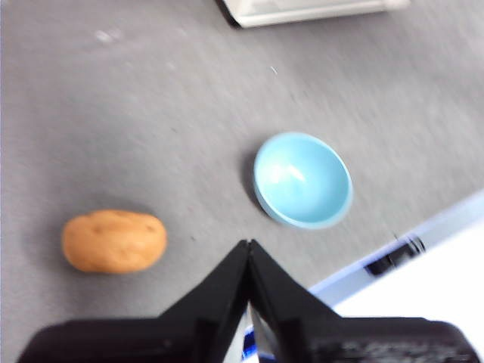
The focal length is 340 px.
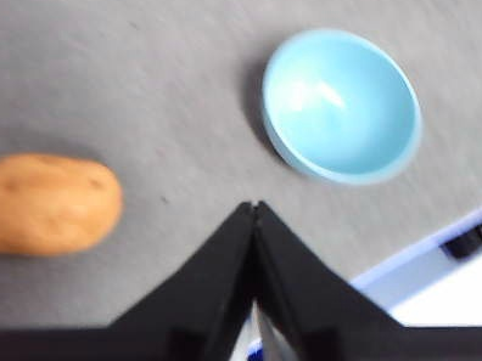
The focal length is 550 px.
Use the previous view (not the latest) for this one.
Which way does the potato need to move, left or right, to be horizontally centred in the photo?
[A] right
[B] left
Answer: A
